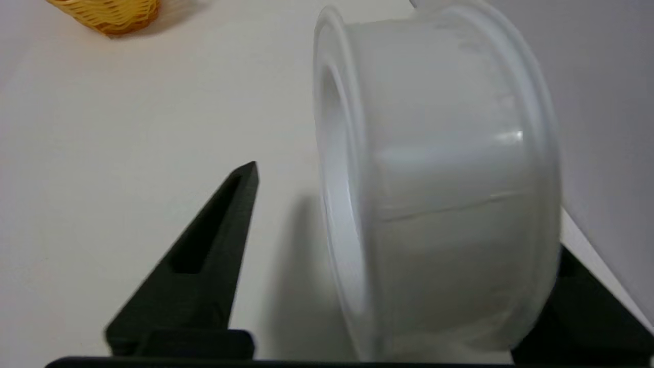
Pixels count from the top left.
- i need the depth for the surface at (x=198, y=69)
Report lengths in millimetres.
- Looks like 269 millimetres.
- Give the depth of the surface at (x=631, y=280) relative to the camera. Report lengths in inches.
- Somewhere near 6.6 inches.
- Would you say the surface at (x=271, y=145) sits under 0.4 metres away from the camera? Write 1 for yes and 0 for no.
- 1
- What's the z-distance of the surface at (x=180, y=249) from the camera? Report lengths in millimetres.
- 87 millimetres from the camera.
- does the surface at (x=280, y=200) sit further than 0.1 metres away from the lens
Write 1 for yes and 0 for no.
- 1
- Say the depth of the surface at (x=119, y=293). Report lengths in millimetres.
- About 157 millimetres.
